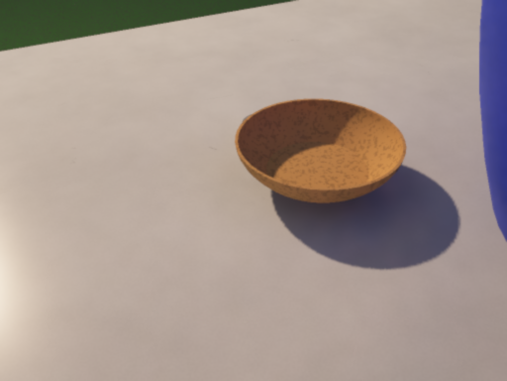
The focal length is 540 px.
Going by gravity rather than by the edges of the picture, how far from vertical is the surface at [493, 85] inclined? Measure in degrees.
Approx. 13 deg
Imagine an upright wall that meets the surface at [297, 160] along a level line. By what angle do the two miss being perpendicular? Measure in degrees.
Approx. 0 deg
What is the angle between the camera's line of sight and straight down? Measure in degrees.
Approx. 53 deg
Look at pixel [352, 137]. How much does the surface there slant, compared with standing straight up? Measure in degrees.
Approx. 48 deg
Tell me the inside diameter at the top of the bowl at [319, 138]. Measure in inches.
Approx. 3 inches
